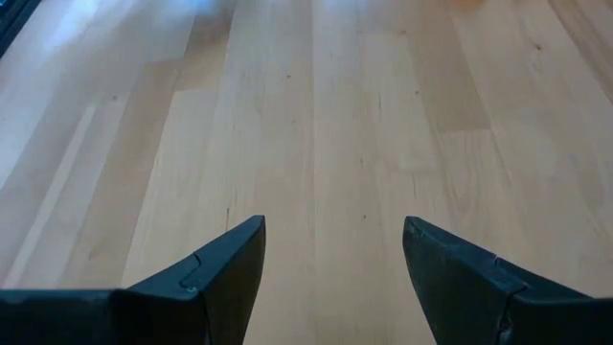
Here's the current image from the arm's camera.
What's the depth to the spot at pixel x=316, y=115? ~0.270 meters
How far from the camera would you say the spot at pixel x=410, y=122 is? ~0.256 meters
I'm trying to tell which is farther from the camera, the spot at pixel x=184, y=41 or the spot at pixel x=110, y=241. the spot at pixel x=184, y=41
